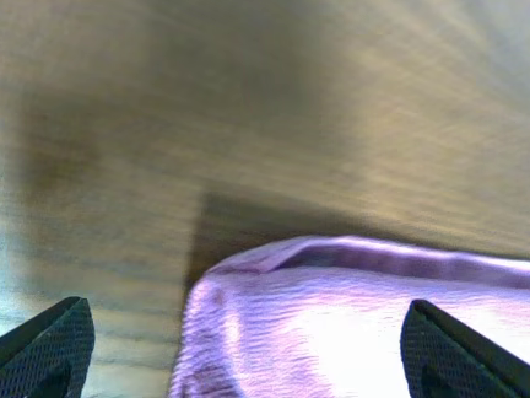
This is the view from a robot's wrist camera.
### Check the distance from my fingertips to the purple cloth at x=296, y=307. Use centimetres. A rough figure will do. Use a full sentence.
The distance from the fingertips to the purple cloth at x=296, y=307 is 7 centimeters.

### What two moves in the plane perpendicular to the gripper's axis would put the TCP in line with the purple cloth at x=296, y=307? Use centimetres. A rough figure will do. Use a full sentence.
It's 2 centimeters right and 4 centimeters down in the gripper's frame.

